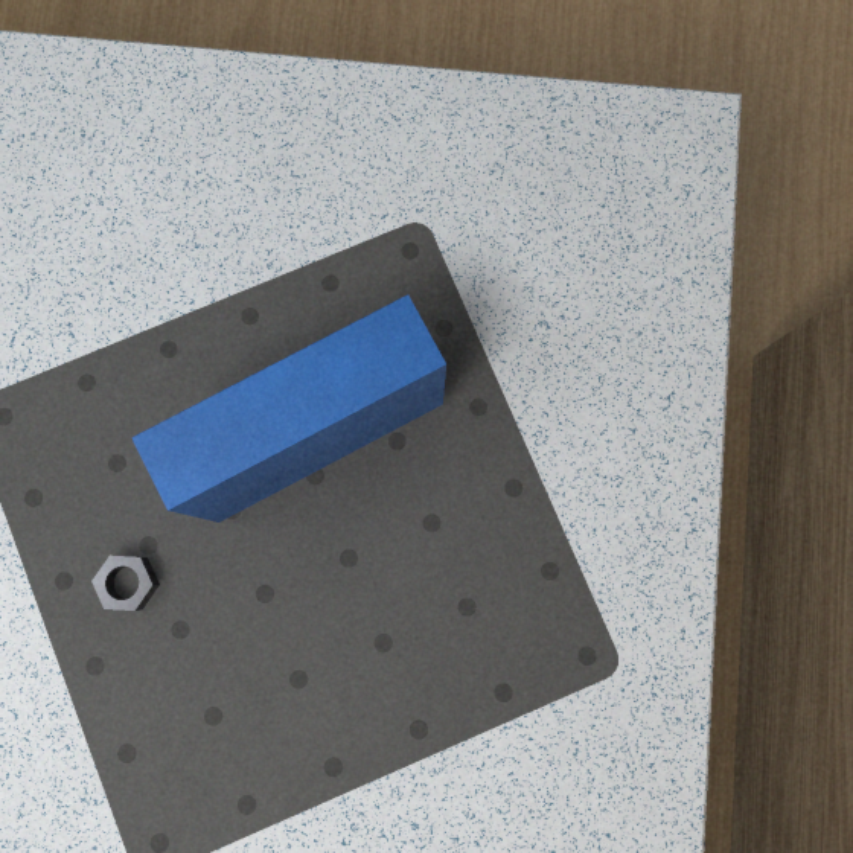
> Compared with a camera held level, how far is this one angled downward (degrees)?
Approx. 82 degrees.
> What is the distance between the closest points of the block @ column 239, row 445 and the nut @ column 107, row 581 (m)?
Approx. 0.049 m.
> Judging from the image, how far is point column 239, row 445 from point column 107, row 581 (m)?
Approx. 0.164 m.
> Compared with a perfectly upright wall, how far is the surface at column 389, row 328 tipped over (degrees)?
Approx. 90 degrees.
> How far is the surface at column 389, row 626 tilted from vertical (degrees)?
Approx. 90 degrees.
